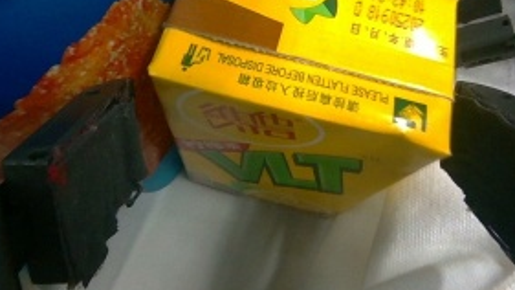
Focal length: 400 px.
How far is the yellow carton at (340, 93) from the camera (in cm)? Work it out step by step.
Real size ≈ 6.2 cm
Edges: (158, 47), (449, 121)
Size in the image = √((449 − 158)² + (121 − 47)²) = 300 px
Distance from the camera = focal length × real size ÷ size in the image = 400 × 6.2 ÷ 300 = 8.3 cm
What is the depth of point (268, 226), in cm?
17.3
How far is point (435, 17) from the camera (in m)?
0.090
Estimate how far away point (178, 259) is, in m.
0.165
